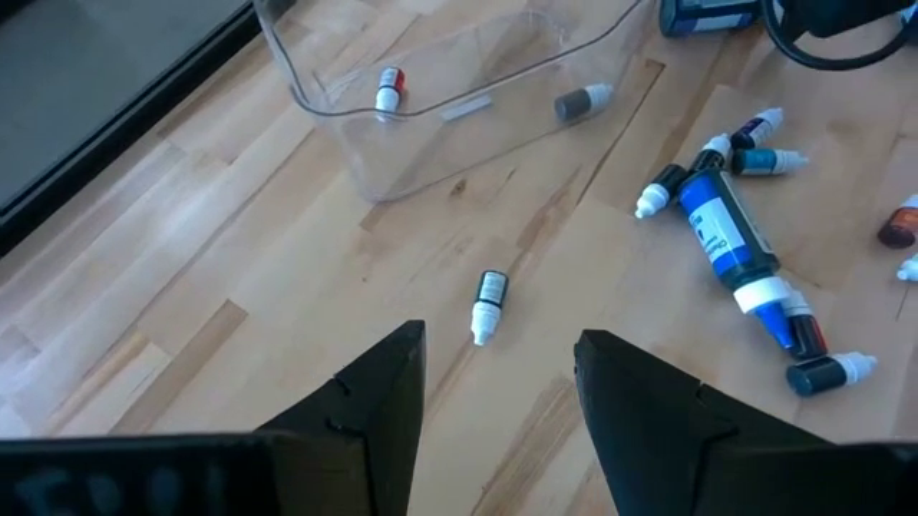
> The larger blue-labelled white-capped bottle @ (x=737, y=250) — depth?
Around 28.4 centimetres.
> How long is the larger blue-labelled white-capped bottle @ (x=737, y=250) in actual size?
Around 12.3 centimetres.
